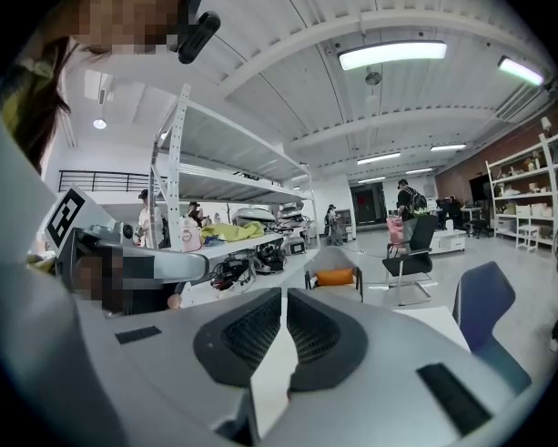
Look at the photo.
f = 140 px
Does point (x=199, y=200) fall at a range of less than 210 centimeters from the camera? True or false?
true
